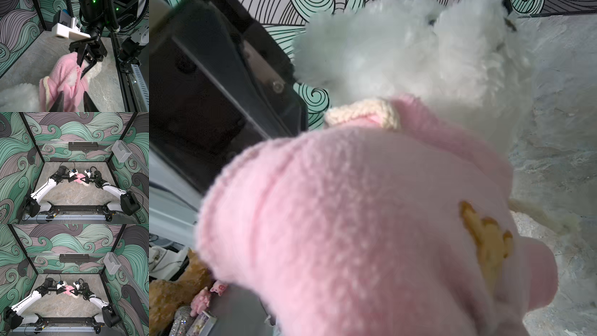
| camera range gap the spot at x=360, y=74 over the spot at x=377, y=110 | 0.045 m |
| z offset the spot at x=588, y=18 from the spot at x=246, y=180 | 0.375 m |
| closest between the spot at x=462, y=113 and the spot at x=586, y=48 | the spot at x=462, y=113 |
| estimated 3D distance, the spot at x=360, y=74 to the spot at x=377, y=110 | 0.053 m |
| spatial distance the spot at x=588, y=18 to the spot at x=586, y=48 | 0.097 m |
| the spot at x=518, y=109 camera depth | 0.115 m |
